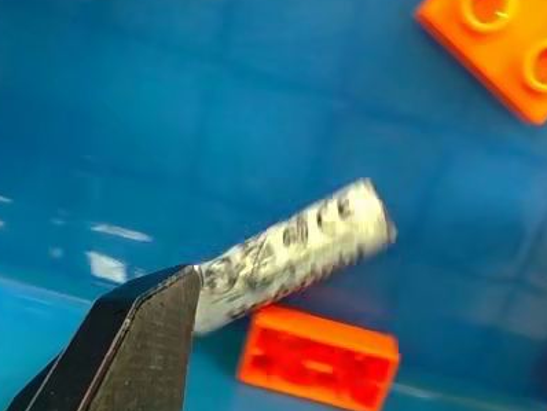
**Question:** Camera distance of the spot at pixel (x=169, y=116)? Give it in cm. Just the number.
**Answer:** 11.7

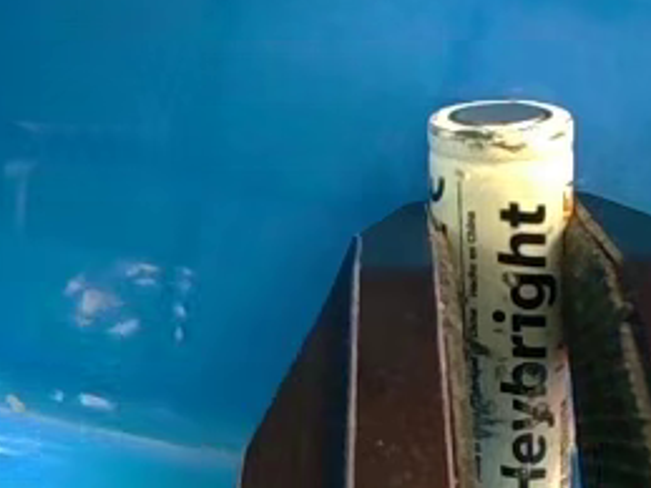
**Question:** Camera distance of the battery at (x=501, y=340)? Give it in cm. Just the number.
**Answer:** 9.6

